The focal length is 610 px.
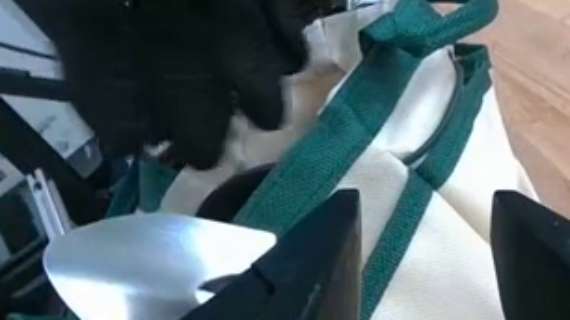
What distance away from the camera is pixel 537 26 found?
0.485m

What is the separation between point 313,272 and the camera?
0.075m

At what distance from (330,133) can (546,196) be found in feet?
0.644

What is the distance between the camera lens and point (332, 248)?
8.2cm

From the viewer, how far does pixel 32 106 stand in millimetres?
782

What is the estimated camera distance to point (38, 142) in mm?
759

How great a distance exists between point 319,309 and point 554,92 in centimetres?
38.4

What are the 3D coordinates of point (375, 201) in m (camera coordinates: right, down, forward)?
(0.028, 0.013, 0.187)

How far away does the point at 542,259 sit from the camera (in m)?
0.078

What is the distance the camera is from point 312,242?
8.4 centimetres

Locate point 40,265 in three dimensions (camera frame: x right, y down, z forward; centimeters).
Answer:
(-31.1, 13.4, 85.3)

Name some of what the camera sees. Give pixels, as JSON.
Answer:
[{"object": "silver trowel blade", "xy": [144, 266]}]

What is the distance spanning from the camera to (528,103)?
1.347 feet
